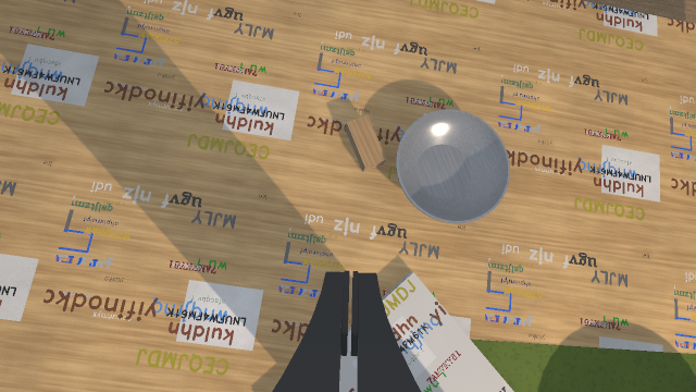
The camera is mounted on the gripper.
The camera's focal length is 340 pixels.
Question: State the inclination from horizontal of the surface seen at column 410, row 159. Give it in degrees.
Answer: 32

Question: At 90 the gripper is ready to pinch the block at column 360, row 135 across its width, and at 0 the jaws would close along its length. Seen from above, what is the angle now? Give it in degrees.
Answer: 66

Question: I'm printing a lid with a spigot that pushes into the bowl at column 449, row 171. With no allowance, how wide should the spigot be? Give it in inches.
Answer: 3.3

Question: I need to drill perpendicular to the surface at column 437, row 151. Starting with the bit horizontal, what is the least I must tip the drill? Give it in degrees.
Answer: 90

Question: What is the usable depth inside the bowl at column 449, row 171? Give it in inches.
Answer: 0.8

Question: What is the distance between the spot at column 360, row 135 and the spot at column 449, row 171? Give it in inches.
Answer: 3.1

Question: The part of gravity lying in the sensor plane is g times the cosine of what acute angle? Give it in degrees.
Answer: 79

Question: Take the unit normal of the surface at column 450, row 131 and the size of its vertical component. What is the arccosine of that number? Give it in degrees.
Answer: 36

